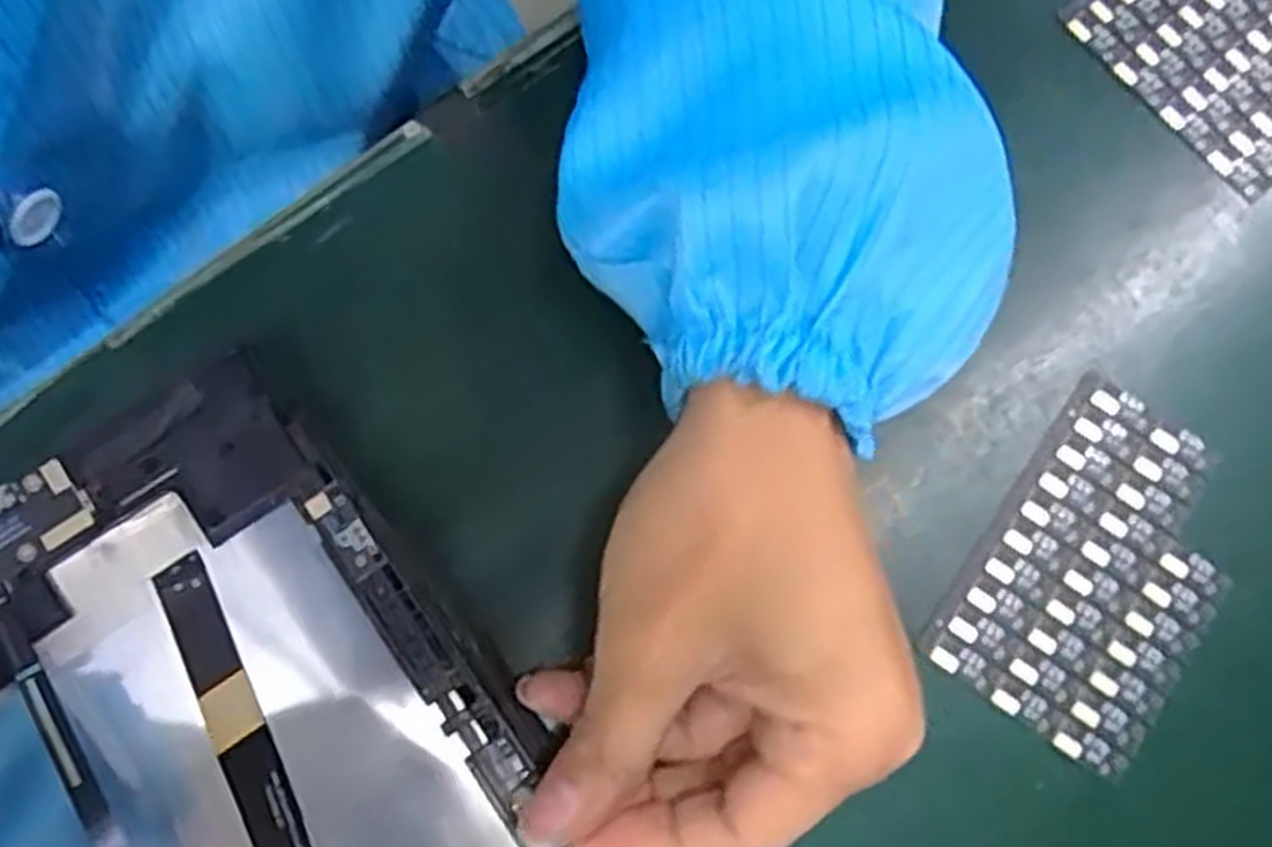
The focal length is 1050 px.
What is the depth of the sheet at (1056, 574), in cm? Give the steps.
Edges: (1190, 431), (1014, 716)
Physical size ≈ 9.5 cm
Size in the image = √((1190 - 1014)² + (716 - 431)²) = 335 px
Distance = focal length × physical size / size in the image = 1050 × 9.5 / 335 = 29.8 cm
